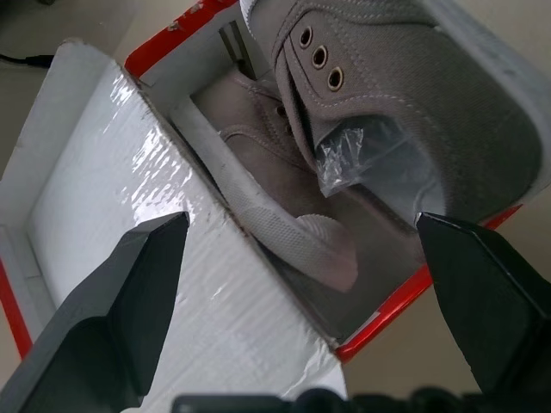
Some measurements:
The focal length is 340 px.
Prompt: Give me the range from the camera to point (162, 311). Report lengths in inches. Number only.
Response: 3.2

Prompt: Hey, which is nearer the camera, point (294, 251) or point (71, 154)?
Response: point (294, 251)

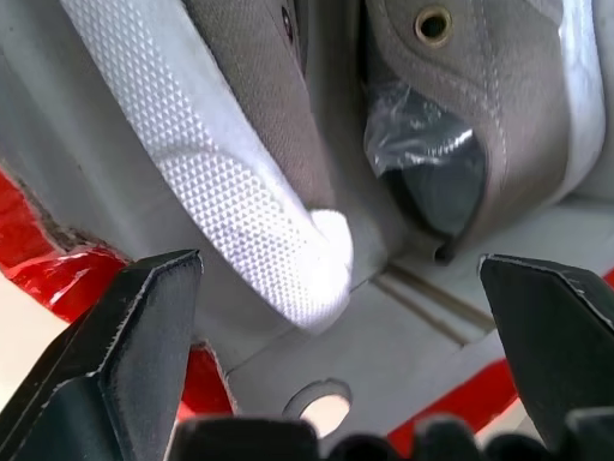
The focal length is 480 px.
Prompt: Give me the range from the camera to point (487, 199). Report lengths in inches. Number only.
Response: 4.9

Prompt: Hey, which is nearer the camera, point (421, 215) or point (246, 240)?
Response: point (246, 240)

